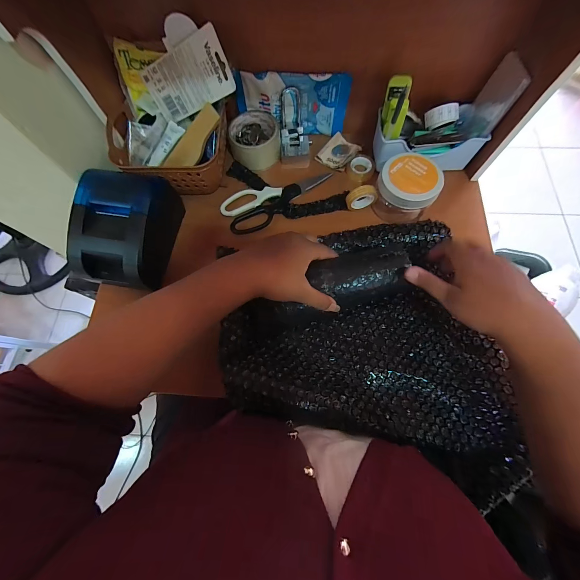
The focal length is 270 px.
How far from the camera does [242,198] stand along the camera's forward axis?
1.475ft

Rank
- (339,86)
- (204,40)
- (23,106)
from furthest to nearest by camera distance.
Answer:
(339,86)
(204,40)
(23,106)

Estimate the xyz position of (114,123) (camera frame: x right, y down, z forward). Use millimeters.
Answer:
(-264, -250, 405)

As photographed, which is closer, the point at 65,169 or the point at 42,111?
the point at 42,111

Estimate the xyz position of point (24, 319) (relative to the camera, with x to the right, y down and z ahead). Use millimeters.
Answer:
(-1265, 139, 1287)

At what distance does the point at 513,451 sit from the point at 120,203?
574 mm

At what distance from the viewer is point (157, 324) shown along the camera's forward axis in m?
0.252

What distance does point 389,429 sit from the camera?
1.068 feet

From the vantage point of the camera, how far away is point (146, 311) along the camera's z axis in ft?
0.802

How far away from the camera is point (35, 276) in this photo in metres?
1.193

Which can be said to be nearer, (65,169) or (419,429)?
(419,429)

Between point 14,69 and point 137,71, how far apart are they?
0.498 feet

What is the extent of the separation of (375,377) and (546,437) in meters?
0.166

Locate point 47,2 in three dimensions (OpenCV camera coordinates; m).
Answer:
(-0.271, -0.321, 0.301)

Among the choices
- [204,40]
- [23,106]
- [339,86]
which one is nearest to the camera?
[23,106]

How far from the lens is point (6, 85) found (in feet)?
0.950

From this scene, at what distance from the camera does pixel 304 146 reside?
518 millimetres

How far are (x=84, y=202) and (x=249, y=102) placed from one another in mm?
298

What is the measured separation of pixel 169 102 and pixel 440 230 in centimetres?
45.5

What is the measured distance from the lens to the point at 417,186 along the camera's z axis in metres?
0.383

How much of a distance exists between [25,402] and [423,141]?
56.2 cm

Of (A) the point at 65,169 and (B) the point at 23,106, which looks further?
(A) the point at 65,169

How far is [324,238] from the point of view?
0.417m
